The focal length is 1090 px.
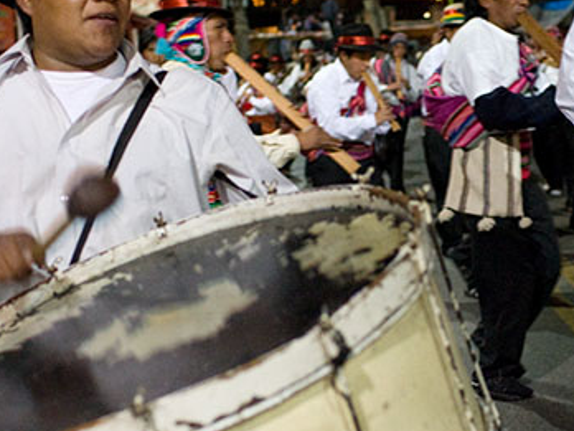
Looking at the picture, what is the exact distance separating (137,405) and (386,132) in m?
9.50

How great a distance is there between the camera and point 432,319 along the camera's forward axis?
200 centimetres

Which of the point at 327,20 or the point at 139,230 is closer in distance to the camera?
the point at 139,230

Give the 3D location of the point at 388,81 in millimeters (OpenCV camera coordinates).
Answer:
(1361, -1791, 14516)

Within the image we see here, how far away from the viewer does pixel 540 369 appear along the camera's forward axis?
19.7 ft

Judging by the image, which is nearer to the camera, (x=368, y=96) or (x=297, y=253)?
(x=297, y=253)

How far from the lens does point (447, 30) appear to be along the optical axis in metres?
13.2

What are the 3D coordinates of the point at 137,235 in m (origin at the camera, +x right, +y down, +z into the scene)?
(-0.37, 0.05, 2.72)

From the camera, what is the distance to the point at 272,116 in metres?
9.78

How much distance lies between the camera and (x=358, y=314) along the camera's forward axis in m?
1.78

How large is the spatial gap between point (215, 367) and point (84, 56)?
0.88 meters

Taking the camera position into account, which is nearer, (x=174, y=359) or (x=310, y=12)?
(x=174, y=359)

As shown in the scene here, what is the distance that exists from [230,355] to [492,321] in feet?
10.9

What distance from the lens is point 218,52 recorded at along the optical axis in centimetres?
630

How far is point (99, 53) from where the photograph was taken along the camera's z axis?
279 cm

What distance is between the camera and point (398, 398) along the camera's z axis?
1879 millimetres

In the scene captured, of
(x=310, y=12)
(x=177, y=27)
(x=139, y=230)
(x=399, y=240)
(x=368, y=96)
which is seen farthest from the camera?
(x=310, y=12)

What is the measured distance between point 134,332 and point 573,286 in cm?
624

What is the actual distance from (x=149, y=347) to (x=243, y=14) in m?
33.5

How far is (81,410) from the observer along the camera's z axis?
2.41m

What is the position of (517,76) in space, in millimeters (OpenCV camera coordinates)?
(1157, -697, 5413)

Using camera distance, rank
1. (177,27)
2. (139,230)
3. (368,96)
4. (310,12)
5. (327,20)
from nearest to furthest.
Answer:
(139,230), (177,27), (368,96), (327,20), (310,12)

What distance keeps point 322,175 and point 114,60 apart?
244 inches
